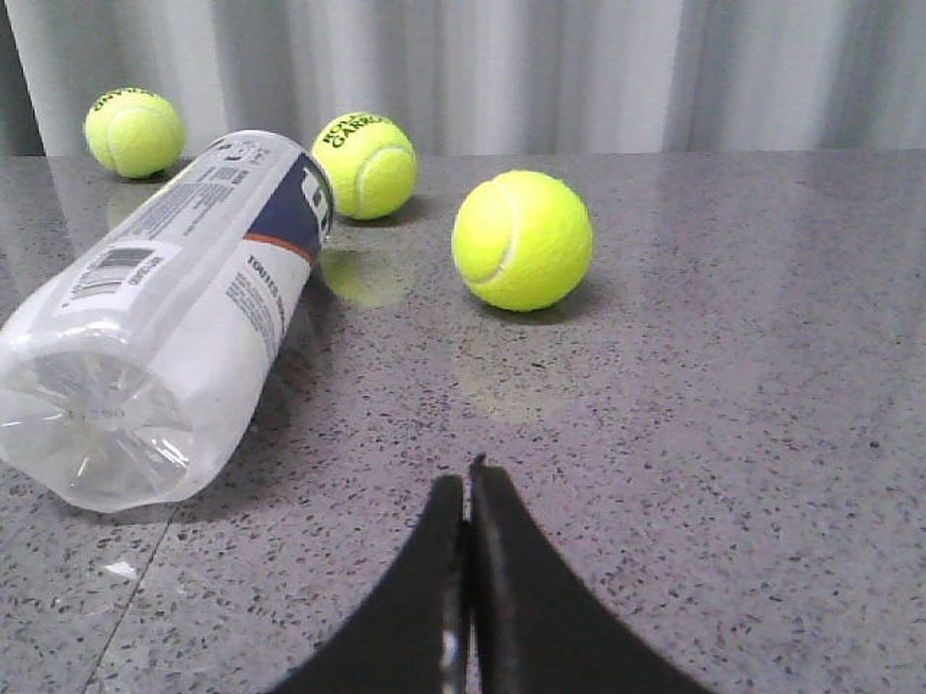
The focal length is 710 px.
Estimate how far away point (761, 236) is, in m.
0.433
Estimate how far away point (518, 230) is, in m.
0.303
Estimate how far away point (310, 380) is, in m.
0.292
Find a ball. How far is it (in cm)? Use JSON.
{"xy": [521, 240], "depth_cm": 30.4}
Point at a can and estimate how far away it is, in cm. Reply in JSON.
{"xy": [167, 311], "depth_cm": 20.9}
